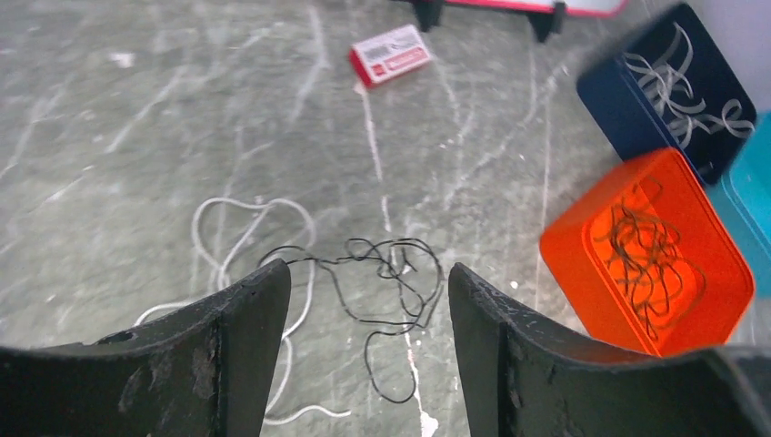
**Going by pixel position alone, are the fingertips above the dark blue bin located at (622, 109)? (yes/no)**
No

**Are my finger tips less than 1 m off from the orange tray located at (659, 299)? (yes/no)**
Yes

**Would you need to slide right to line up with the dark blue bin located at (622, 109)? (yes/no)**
Yes

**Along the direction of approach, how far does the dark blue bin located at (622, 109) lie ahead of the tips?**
0.286 m

